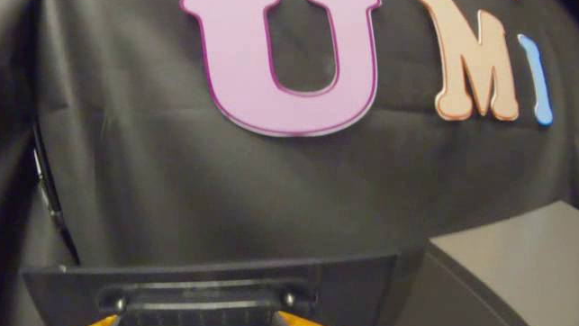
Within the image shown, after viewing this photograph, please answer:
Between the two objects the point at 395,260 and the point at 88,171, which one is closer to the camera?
the point at 395,260

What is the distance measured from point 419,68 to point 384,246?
381 mm

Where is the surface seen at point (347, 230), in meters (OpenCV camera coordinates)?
(0.111, 0.135, 0.525)

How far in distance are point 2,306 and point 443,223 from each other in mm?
796

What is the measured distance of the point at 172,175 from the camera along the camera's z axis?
45.0 cm

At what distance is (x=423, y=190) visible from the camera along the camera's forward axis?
1.740 ft

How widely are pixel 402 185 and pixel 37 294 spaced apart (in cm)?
57.3

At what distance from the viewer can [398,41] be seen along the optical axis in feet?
1.461

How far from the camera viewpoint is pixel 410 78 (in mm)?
467

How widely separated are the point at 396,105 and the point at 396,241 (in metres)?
0.292

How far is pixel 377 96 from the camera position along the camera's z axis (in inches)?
18.53

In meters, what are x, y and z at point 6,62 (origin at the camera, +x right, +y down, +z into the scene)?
(-0.355, -0.183, 0.239)

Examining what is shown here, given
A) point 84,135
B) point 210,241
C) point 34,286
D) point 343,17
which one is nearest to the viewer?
point 34,286

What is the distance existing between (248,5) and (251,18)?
26 millimetres

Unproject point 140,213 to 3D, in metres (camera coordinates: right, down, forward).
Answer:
(-0.248, 0.096, 0.442)

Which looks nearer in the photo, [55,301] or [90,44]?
[55,301]

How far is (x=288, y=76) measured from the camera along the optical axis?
0.448m

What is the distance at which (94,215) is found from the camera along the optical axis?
1.212ft

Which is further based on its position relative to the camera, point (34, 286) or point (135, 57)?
point (135, 57)

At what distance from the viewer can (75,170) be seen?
34.6 centimetres

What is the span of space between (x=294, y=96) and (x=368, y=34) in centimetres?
18.3

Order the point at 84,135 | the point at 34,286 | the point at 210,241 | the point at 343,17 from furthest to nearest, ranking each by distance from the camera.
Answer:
the point at 210,241, the point at 343,17, the point at 84,135, the point at 34,286

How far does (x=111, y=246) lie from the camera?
39.3cm
